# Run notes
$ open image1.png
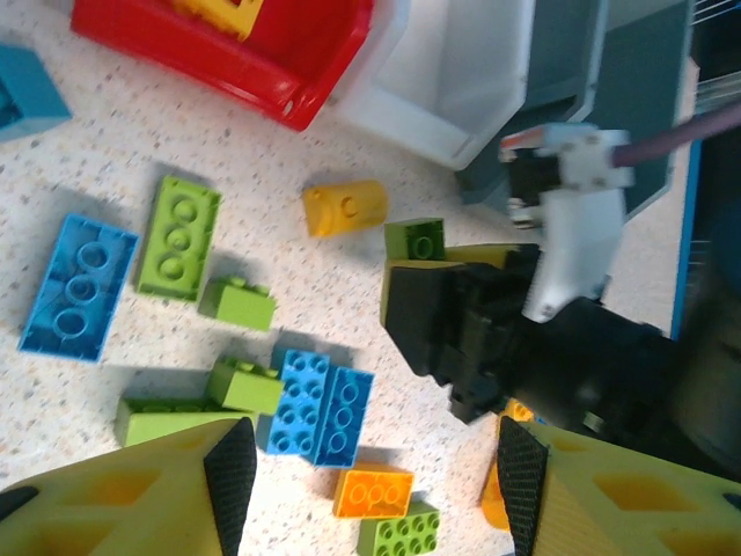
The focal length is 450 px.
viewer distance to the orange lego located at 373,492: 31.6 cm
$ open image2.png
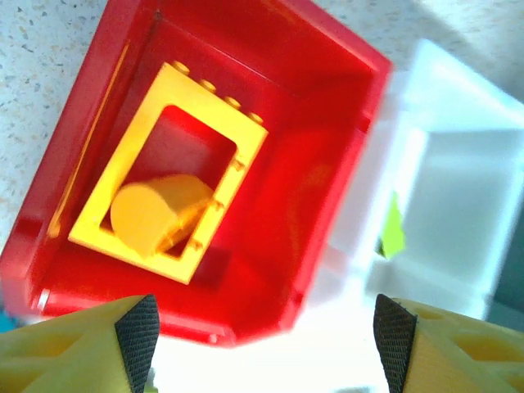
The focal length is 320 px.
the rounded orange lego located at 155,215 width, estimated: 4.8 cm
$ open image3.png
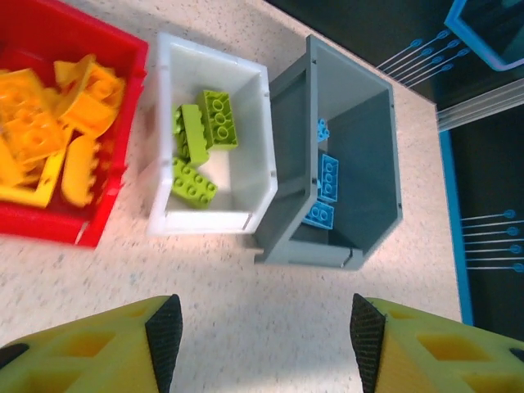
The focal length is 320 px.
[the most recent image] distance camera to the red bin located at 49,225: 24.0 cm
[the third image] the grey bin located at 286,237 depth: 32.8 cm
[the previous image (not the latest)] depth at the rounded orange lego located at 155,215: 15.1 cm
